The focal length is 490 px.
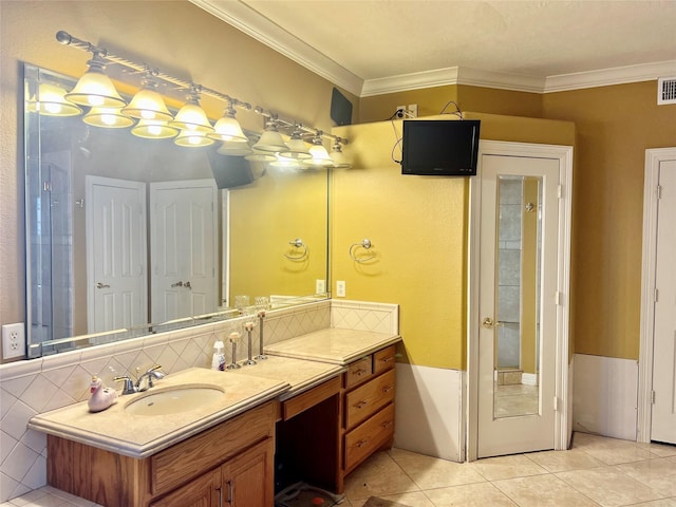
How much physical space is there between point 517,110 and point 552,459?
2.55 m

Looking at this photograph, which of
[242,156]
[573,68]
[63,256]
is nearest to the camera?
[63,256]

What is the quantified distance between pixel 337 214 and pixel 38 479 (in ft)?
7.90

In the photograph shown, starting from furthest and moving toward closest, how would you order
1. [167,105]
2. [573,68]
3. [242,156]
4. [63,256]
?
[573,68] → [242,156] → [167,105] → [63,256]

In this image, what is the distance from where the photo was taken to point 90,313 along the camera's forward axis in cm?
198

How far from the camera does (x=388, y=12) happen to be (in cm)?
271

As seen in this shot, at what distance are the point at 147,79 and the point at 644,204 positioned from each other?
3.39 metres

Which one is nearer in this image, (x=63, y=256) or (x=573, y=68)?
(x=63, y=256)

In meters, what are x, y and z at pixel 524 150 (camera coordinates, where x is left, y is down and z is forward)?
(-1.26, -0.70, 3.29)

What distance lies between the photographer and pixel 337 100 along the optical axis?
3.65 m

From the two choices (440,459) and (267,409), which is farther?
(440,459)

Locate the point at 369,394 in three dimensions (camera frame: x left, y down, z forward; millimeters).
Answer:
(-194, 880, 3033)

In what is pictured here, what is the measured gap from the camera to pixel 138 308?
86.2 inches

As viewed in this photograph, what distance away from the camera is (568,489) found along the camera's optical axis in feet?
9.50

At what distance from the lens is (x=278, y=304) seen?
3178 mm

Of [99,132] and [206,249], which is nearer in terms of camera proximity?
[99,132]

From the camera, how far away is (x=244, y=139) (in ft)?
8.11

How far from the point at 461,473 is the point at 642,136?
2.70 m

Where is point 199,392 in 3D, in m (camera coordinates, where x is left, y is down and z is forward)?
(0.60, 0.60, 2.11)

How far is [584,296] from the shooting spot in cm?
372

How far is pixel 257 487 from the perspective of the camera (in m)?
2.04

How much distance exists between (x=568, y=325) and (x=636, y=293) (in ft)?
2.13

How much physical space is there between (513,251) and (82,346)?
2.64 metres
